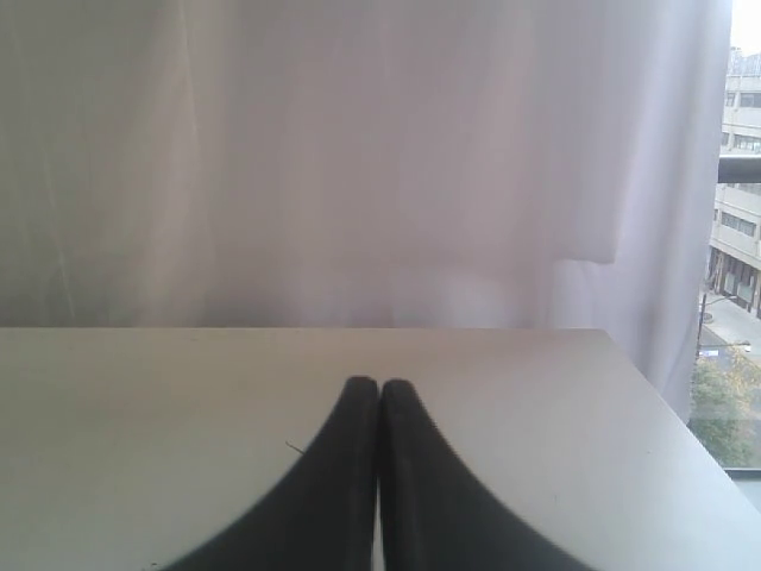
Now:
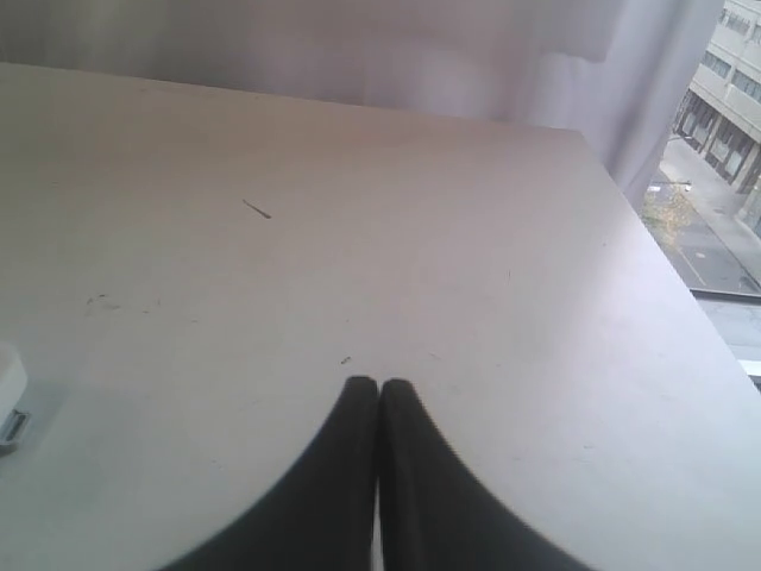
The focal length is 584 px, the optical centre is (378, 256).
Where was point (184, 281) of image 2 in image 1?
hidden
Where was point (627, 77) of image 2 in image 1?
[638, 275]
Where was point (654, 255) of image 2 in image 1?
[702, 460]
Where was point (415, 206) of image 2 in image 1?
[450, 429]
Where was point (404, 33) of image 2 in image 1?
[423, 261]
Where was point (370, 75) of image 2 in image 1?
[396, 300]
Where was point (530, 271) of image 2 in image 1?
[576, 493]
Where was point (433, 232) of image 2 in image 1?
[471, 457]
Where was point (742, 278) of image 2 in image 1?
out of view
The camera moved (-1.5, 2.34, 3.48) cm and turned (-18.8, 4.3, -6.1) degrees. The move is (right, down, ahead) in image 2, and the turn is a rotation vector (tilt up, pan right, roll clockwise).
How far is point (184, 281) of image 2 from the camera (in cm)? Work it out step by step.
Match in image 1: hidden, so can't triangulate
Depth by eye: about 38.4 cm
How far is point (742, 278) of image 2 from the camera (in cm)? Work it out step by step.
Match in image 1: out of view, so can't triangulate
Depth by eye: about 182.9 cm
